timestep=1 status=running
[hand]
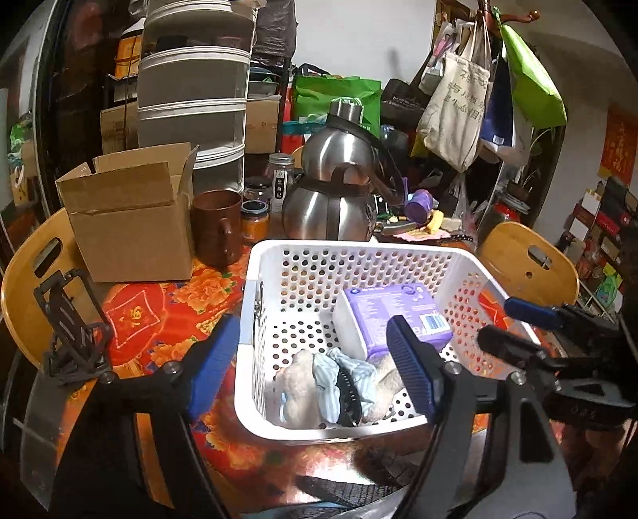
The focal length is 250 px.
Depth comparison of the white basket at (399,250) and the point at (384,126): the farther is the point at (384,126).
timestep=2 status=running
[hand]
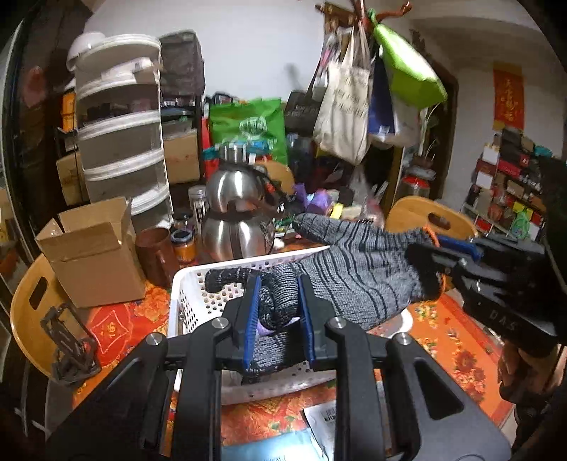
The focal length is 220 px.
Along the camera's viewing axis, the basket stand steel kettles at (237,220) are 43 cm out.
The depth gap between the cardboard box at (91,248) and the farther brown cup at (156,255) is 12 cm.
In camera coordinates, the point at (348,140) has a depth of 78 cm.
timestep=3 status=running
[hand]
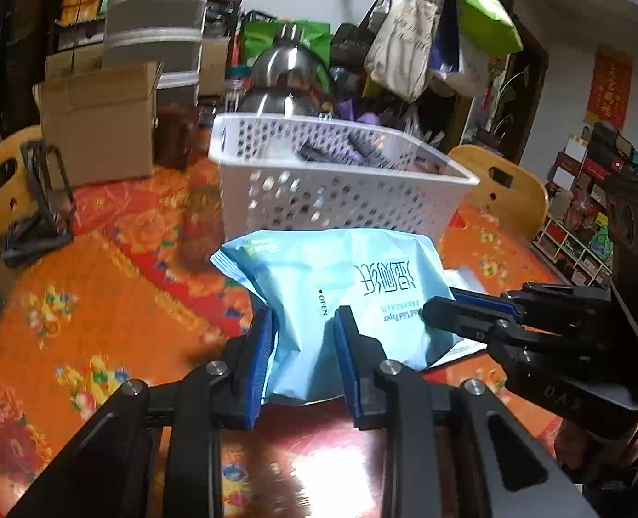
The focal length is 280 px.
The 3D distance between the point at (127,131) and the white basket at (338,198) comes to 37 cm.
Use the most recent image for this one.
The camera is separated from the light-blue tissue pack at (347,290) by 14 cm.
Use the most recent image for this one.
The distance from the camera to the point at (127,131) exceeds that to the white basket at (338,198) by 9 cm.
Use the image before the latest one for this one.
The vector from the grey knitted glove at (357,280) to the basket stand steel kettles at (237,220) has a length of 31 cm.
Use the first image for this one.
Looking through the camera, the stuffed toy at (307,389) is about 16 cm away.
